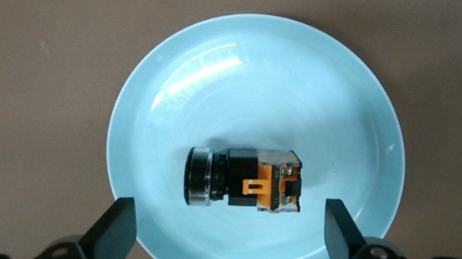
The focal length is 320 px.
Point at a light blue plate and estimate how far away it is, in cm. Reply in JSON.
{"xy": [256, 80], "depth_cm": 20.5}
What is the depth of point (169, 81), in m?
0.209
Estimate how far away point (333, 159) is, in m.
0.206
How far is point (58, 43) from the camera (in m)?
0.223
